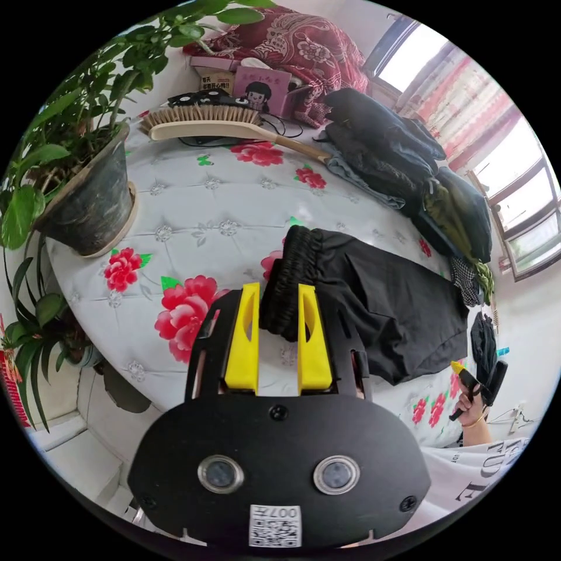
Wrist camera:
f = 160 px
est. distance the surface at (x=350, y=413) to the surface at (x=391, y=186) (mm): 545
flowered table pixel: (x=193, y=205)
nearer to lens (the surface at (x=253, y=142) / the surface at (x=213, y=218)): surface at (x=213, y=218)
